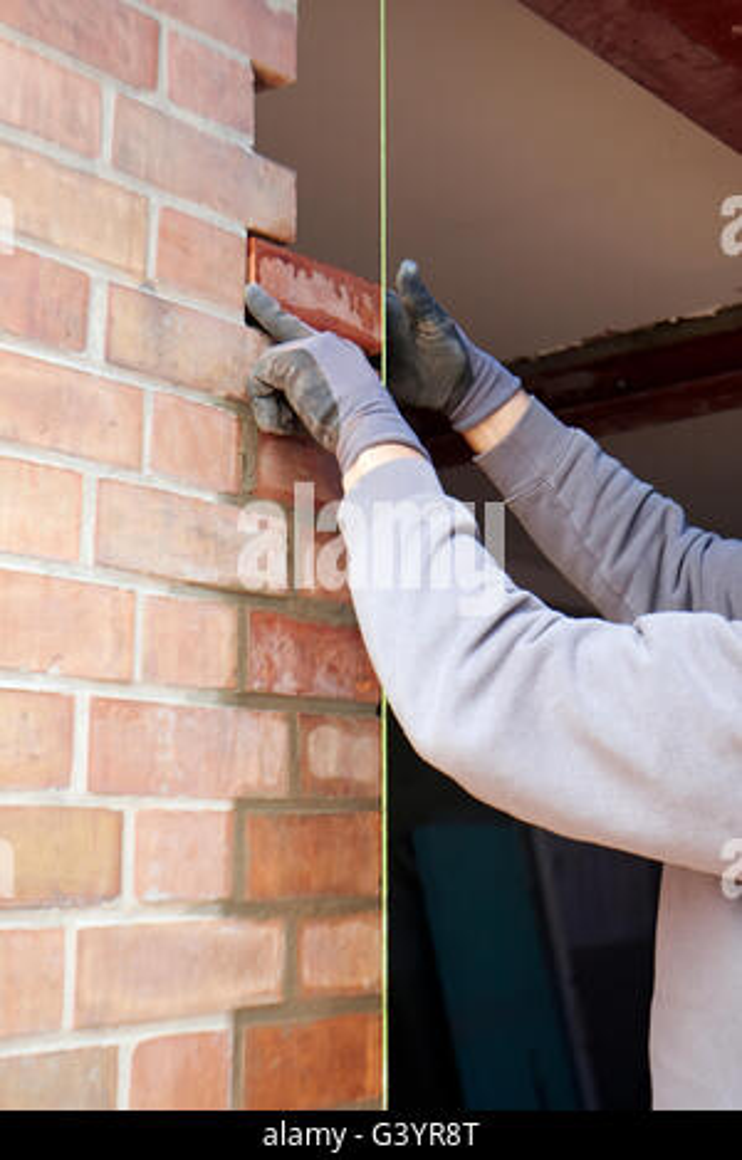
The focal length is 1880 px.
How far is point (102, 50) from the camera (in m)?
1.777
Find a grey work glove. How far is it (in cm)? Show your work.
Pixel: (320, 387)
Edge pixels: (246, 300), (424, 453)
Size in pixels = sqrt((424 - 246)^2 + (453 - 300)^2) = 235 px
Actual size: about 22.7 cm
Depth = focal length * actual size / size in pixels = 1880 * 22.7 / 235 = 181.6 cm
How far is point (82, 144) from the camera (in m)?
1.748
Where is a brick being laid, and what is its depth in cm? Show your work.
Pixel: (317, 293)
Edge pixels: (248, 251), (379, 330)
Size in pixels = sqrt((379 - 248)^2 + (330 - 251)^2) = 153 px
Actual size: about 16.0 cm
Depth = focal length * actual size / size in pixels = 1880 * 16.0 / 153 = 196.6 cm
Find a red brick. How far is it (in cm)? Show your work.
Pixel: (176, 970)
Edge pixels: (77, 980), (283, 958)
Size in pixels = sqrt((283 - 77)^2 + (980 - 958)^2) = 207 px
Actual size: about 18.8 cm
Depth = focal length * actual size / size in pixels = 1880 * 18.8 / 207 = 170.7 cm
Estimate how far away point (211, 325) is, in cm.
184.0
